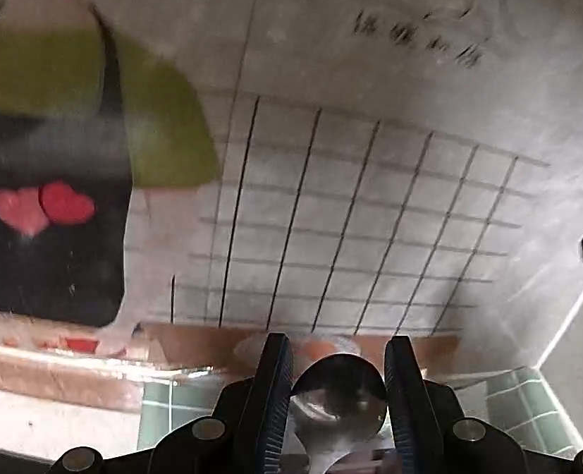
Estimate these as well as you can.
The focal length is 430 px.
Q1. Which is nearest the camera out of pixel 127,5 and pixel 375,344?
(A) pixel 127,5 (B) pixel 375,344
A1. A

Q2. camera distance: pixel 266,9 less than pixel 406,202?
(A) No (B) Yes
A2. B

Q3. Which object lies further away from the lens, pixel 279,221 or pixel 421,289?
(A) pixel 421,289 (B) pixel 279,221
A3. A

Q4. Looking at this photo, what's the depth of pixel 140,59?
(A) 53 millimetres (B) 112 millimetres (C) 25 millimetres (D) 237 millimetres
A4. D

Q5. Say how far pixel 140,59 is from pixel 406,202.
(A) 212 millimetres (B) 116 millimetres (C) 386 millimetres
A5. A

